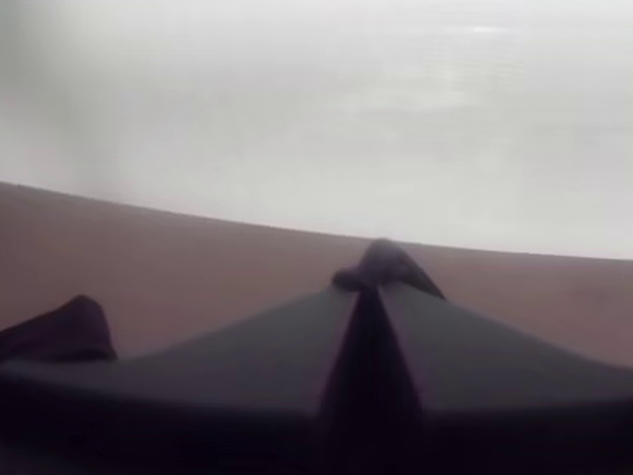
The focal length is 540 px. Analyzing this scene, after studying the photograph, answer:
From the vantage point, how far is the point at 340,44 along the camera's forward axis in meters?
0.530

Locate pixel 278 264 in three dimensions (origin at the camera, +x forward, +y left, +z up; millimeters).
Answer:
(476, 33, -24)

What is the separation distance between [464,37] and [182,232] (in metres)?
0.337

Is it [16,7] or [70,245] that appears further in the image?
[16,7]

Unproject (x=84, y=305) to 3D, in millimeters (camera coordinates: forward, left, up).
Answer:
(456, 208, -67)

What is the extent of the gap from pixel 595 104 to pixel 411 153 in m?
0.202

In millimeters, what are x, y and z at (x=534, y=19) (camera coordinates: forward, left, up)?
(436, -198, 195)

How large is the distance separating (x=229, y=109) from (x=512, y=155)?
33.2 centimetres

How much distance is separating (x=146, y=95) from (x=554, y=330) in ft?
1.850

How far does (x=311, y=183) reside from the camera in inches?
25.55

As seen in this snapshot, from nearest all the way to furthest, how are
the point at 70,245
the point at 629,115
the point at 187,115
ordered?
the point at 629,115, the point at 70,245, the point at 187,115

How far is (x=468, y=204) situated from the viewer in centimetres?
57.8

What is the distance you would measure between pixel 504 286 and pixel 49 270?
43.9 centimetres

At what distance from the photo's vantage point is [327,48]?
1.761ft

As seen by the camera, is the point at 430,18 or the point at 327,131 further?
the point at 327,131

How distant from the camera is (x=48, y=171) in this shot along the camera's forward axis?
0.868 metres

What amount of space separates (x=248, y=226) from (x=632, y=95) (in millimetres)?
391

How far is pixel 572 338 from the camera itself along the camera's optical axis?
35.0cm

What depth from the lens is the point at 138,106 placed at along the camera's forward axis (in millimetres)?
690

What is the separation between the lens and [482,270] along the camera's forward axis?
42.3cm

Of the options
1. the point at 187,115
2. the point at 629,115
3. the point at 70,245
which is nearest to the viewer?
the point at 629,115

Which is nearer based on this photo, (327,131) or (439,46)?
(439,46)

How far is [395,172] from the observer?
0.592 meters
